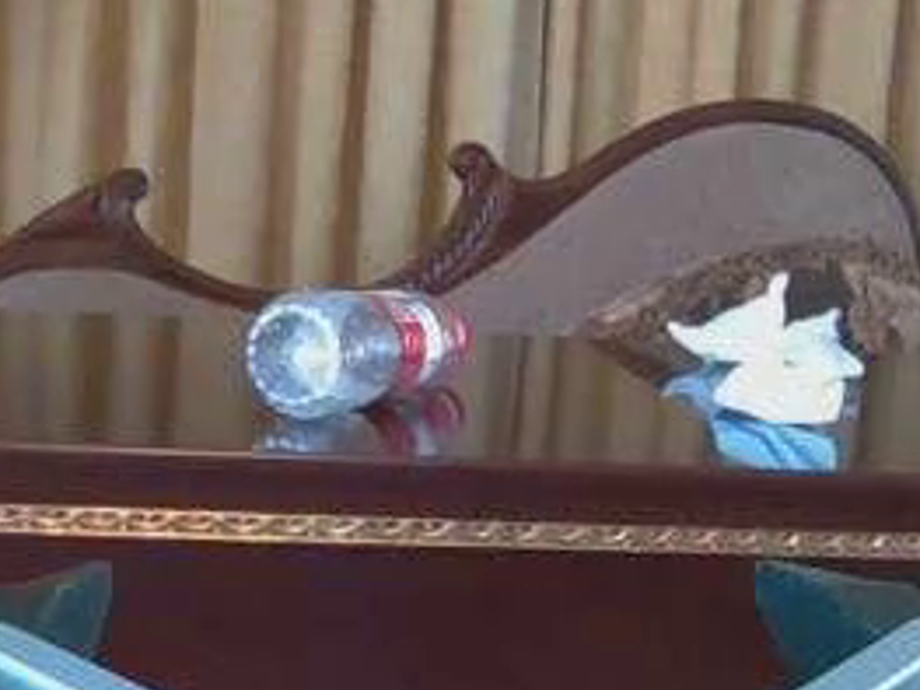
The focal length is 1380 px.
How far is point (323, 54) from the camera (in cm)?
277.4
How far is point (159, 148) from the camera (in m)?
2.76
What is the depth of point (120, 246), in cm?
220.9
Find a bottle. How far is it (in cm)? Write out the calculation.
Location: (330, 355)
Edge pixels: (356, 292), (356, 408)
Size in pixels = 408 − 292 = 116 px
Actual size ≈ 5.9 cm
Depth = focal length × actual size ÷ size in pixels = 1380 × 5.9 ÷ 116 = 70.2 cm
